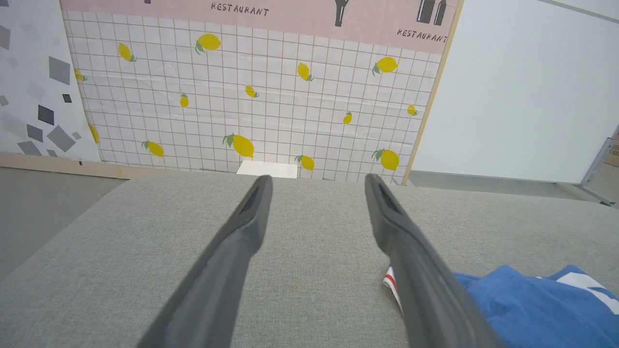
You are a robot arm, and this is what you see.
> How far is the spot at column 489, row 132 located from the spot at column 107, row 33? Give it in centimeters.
147.2 centimeters
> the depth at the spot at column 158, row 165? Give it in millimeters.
895 millimeters
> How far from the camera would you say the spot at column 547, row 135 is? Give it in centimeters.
104.3 centimeters
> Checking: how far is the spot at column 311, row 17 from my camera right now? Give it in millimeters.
688 millimeters
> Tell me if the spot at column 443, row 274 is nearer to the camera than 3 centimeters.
nope
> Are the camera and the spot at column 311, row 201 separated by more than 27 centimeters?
yep
